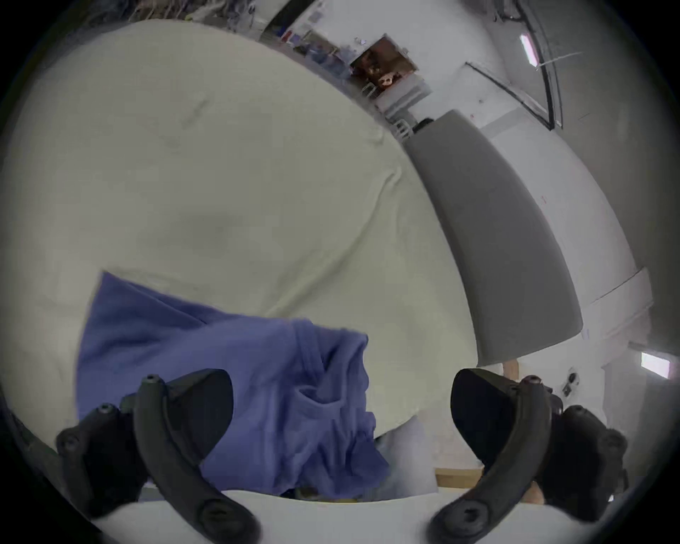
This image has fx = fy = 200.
Input: Report the depth value at point (390, 287). Use cm. A rough figure will do.
Output: about 44 centimetres
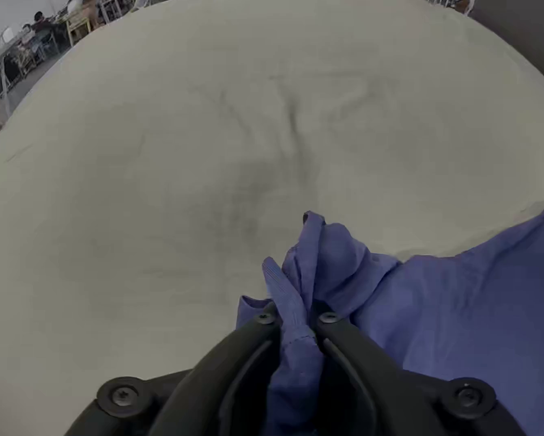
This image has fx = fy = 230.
Input: Report the depth value at point (148, 46). Use cm. A rough figure will do.
Output: about 36 centimetres
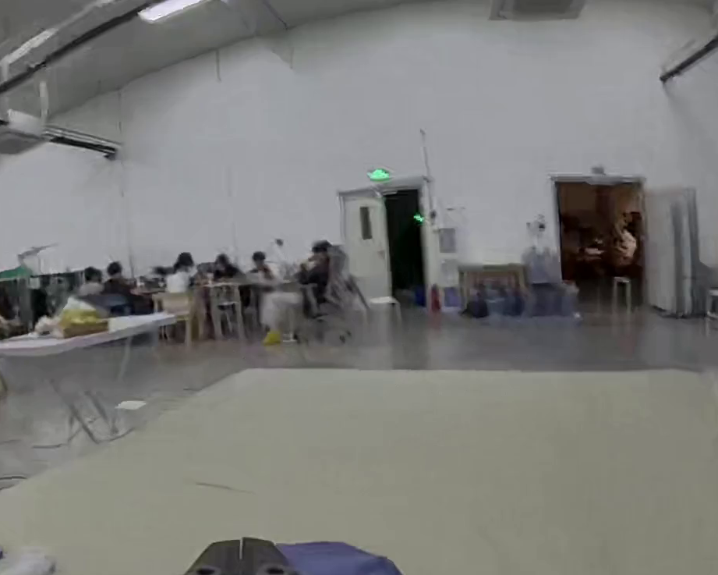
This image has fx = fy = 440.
Input: Report the depth value at point (478, 406). Use cm. A rough figure will do.
Output: about 105 centimetres
